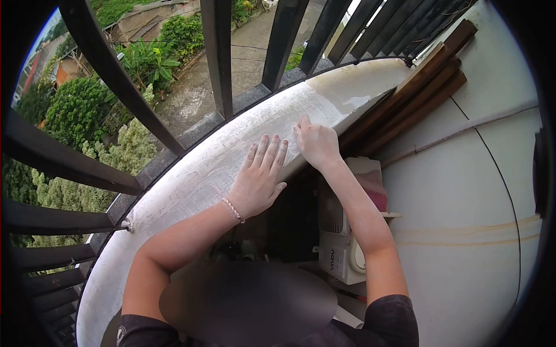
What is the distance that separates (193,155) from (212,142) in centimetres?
5.4

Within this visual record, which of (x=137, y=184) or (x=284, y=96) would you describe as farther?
(x=284, y=96)

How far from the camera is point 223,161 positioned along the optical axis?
37.3 centimetres

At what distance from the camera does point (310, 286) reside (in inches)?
53.01

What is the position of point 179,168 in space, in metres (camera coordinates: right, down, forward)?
(-0.214, -0.011, 0.357)

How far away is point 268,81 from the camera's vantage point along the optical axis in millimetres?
325

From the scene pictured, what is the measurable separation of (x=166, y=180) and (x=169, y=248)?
0.160 metres

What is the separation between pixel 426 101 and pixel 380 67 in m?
0.341

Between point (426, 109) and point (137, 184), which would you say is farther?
point (426, 109)

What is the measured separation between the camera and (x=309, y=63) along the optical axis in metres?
0.341

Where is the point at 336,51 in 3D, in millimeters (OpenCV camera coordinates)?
(159, -319, 366)

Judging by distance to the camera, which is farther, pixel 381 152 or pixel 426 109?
pixel 381 152

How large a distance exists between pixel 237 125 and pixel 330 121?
23.9cm

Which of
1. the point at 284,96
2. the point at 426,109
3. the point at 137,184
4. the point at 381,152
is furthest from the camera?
the point at 381,152

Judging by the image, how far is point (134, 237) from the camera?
298mm

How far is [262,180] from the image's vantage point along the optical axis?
1.129 feet

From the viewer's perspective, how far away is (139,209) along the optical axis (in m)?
0.318

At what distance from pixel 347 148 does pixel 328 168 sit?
0.734 m

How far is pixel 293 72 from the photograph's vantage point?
37.1 centimetres

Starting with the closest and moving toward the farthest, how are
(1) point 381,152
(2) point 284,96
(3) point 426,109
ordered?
(2) point 284,96, (3) point 426,109, (1) point 381,152

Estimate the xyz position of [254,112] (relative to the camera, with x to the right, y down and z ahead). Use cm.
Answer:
(-5.1, -14.7, 41.5)

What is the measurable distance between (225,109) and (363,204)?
0.309 metres

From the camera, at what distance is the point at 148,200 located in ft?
1.072
